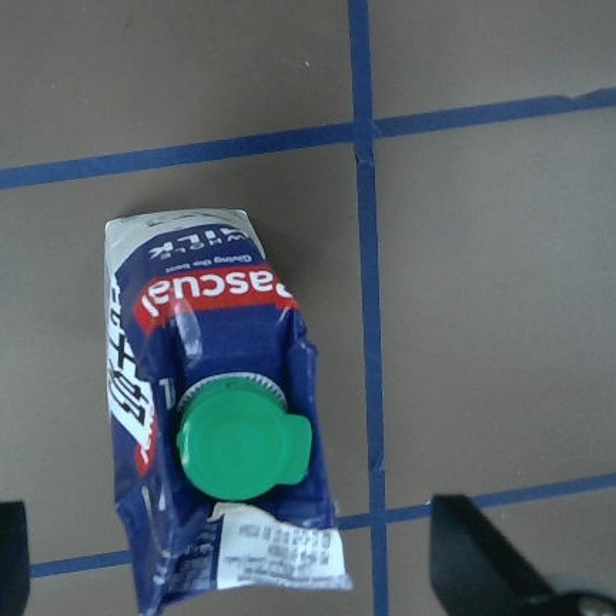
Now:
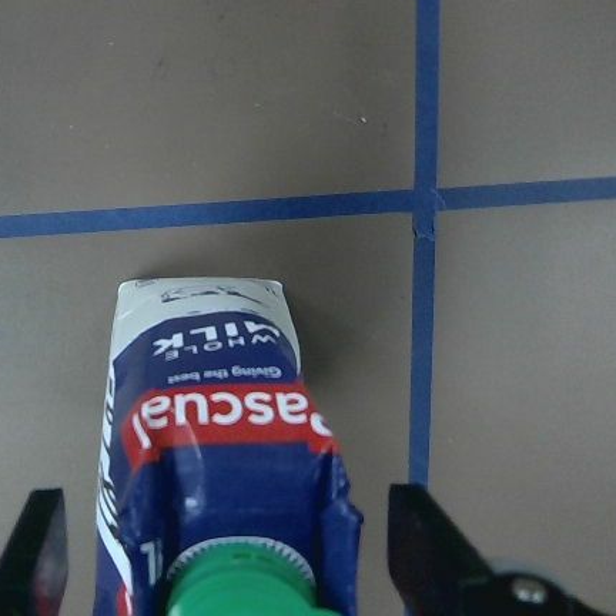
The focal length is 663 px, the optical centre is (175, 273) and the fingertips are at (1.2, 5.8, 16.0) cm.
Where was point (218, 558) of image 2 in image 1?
[215, 387]
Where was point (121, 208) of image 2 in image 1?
[103, 156]
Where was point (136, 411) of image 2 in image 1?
[144, 293]
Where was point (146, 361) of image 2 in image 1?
[144, 264]
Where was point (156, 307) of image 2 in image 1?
[144, 230]
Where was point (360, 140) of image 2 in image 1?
[305, 82]
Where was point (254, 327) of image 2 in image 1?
[228, 231]
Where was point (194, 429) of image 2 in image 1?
[190, 301]
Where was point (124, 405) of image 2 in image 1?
[132, 296]
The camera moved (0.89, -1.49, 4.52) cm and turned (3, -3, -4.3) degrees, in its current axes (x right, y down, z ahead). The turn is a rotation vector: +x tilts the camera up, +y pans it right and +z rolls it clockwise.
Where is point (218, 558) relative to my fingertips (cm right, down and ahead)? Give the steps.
Match in image 1: (215, 387)
Lens distortion: small
With the camera's turn undone = (215, 387) rotated by (-3, 3, 4.3) degrees = (240, 428)
Parallax in y = 428 - 558 = -130 px
Pixels from centre = 428 - 273 = 155 px
Depth = (focal length * move down - pixels from centre * move ahead) / parallax = (663 * (-1.49) - 155 * 4.52) / (-130) = (-987.87 - 700.6) / (-130) = -1688.47 / (-130) = 13.0 cm
Right of the camera = (x - centre x) * depth / focal length = (218 - 175) * 13.0 / 663 = 0.8 cm
Down from the camera = (y - centre y) * depth / focal length = (558 - 273) * 13.0 / 663 = 5.6 cm
From the fingertips = (right, down, depth) - fingertips = (0.8, 5.6, 13.0) - (1.2, 5.8, 16.0) = (-0.4, -0.2, -3.0) cm
Between the fingers? maybe
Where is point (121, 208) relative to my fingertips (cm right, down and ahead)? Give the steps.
Match in image 1: (103, 156)
Lens distortion: small
With the camera's turn undone = (103, 156) rotated by (-3, 3, 4.3) degrees = (146, 188)
Parallax in x = 146 - 121 = 25 px
Pixels from centre = 146 - 175 = -29 px
Depth = (focal length * move right - pixels from centre * move ahead) / parallax = (663 * 0.89 - (-29) * 4.52) / 25 = (590.07 - (-131.08)) / 25 = 721.15 / 25 = 28.8 cm
Right of the camera = (x - centre x) * depth / focal length = (121 - 175) * 28.8 / 663 = -2.3 cm
Down from the camera = (y - centre y) * depth / focal length = (208 - 273) * 28.8 / 663 = -2.8 cm
From the fingertips = (right, down, depth) - fingertips = (-2.3, -2.8, 28.8) - (1.2, 5.8, 16.0) = (-3.5, -8.6, 12.8) cm
Between the fingers? no
